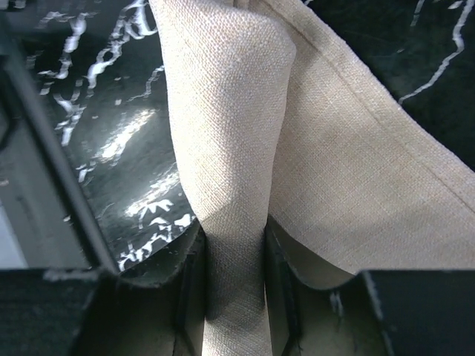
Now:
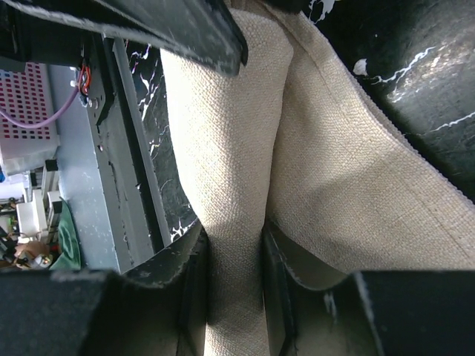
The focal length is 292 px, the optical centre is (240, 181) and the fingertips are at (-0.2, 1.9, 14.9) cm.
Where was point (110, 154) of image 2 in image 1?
[18, 188]
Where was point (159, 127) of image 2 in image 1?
[90, 150]
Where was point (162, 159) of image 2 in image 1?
[98, 183]
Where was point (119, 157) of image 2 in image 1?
[32, 190]
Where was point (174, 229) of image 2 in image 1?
[122, 255]
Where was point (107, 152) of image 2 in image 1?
[14, 185]
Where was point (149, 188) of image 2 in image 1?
[79, 219]
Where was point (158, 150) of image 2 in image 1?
[91, 176]
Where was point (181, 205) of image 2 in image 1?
[130, 228]
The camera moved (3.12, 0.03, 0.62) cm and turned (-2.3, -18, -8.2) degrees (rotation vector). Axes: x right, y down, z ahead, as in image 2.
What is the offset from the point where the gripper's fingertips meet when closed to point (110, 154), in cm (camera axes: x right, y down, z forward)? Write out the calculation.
Same point in image 1: (18, 188)
Lens distortion: small
Without the rotation = (18, 188) rotated by (2.3, 18, 8.2) degrees = (139, 155)
Shift in x = 139 - 110 = 29 px
Pixels from centre = 139 - 240 = -101 px
Depth = (focal length * move right - pixels from centre * move ahead) / shift = (292 * 3.12 - (-101) * 0.62) / 29 = (911.04 - (-62.62)) / 29 = 973.66 / 29 = 33.6 cm
Right of the camera = (x - centre x) * depth / focal length = (110 - 240) * 33.6 / 292 = -15.0 cm
Down from the camera = (y - centre y) * depth / focal length = (154 - 181) * 33.6 / 292 = -3.1 cm
From the fingertips = (right, down, depth) - fingertips = (-15.0, -3.1, 33.6) - (-0.2, 1.9, 14.9) = (-14.8, -5.0, 18.7) cm
Between the fingers? no
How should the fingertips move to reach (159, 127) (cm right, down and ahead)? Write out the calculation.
Same point in image 1: (90, 150)
Lens distortion: small
Without the rotation = (90, 150) rotated by (2.3, 18, 8.2) degrees = (198, 129)
Shift in x = 198 - 159 = 39 px
Pixels from centre = 198 - 240 = -42 px
Depth = (focal length * move right - pixels from centre * move ahead) / shift = (292 * 3.12 - (-42) * 0.62) / 39 = (911.04 - (-26.04)) / 39 = 937.08 / 39 = 24.0 cm
Right of the camera = (x - centre x) * depth / focal length = (159 - 240) * 24.0 / 292 = -6.7 cm
Down from the camera = (y - centre y) * depth / focal length = (127 - 181) * 24.0 / 292 = -4.4 cm
From the fingertips = (right, down, depth) - fingertips = (-6.7, -4.4, 24.0) - (-0.2, 1.9, 14.9) = (-6.5, -6.3, 9.1) cm
Between the fingers? no
